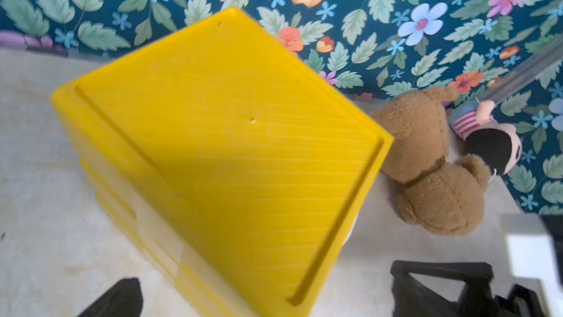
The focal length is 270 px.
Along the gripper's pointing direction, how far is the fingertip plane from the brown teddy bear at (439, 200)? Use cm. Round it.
Approximately 28 cm.

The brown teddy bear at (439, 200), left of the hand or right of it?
Going by the photo, right.

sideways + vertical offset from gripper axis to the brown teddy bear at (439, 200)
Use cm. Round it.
You'd move 27 cm to the right and 19 cm down.

